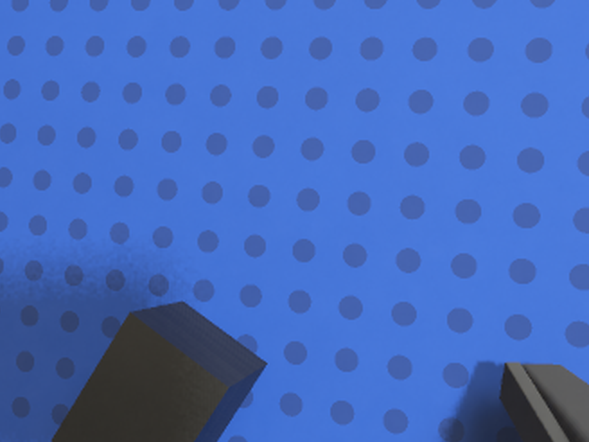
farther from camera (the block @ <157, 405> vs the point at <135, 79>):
the point at <135, 79>
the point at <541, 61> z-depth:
11.8 centimetres
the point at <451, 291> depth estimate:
12.0 centimetres
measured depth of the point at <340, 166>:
12.4 centimetres
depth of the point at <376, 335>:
12.2 centimetres
